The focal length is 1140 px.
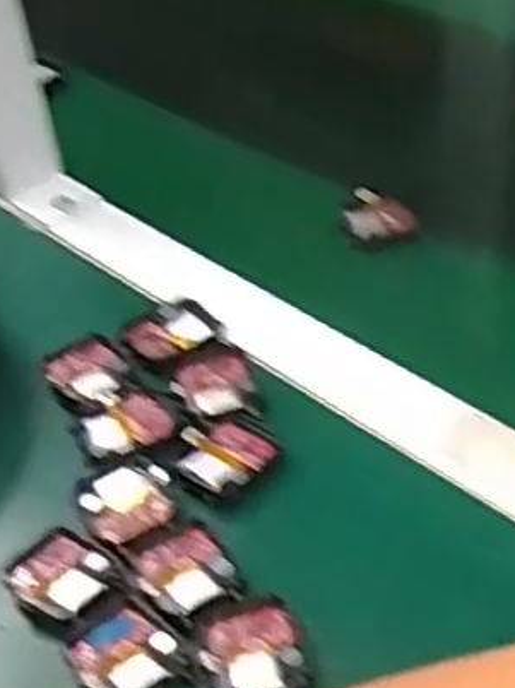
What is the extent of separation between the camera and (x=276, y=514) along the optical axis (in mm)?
470

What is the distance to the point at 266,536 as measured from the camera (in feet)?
1.508

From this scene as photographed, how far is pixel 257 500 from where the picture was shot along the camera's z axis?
47.7cm

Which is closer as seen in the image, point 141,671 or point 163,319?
point 141,671

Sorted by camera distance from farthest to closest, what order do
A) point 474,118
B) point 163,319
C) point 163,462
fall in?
point 474,118, point 163,319, point 163,462

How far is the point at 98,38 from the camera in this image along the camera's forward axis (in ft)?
3.438

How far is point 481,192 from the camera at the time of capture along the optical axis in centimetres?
103.0

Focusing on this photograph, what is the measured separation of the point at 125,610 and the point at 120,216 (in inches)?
11.29

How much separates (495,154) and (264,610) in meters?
0.675

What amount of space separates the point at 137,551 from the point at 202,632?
0.163ft

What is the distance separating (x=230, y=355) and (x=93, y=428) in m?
0.076

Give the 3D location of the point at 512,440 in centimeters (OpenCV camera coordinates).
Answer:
(11.1, 4.2, 49.1)

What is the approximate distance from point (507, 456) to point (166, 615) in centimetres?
16.2

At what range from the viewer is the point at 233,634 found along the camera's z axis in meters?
0.426

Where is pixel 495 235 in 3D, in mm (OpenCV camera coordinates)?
(217, -98, 1041)

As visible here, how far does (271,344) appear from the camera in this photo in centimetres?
54.8

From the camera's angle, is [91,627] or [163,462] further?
[163,462]

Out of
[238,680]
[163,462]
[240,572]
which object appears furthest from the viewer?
[163,462]

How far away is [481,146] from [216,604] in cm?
67.4

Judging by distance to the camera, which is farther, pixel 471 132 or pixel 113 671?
pixel 471 132

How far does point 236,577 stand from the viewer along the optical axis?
0.445 m

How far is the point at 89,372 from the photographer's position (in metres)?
0.543

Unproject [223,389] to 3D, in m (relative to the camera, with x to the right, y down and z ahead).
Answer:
(-0.016, 0.021, 0.529)
